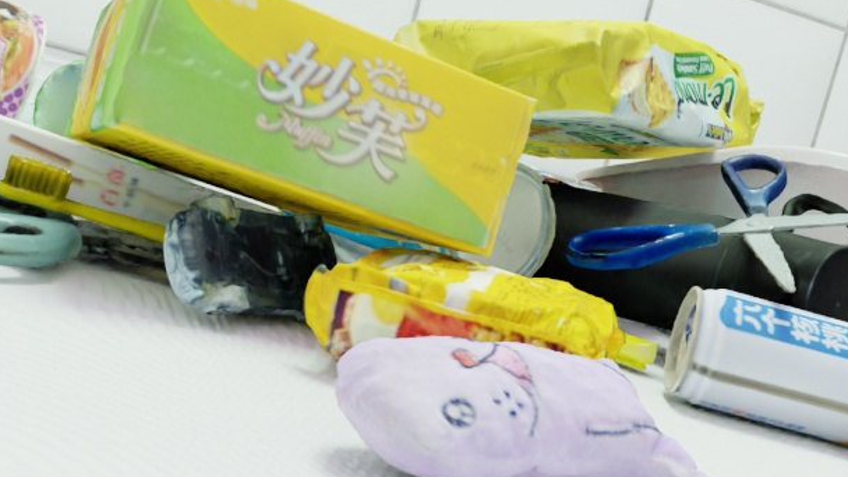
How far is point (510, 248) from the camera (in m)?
0.696
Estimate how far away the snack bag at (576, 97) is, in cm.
76.2
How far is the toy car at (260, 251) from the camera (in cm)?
49.4
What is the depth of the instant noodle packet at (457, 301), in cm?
49.1
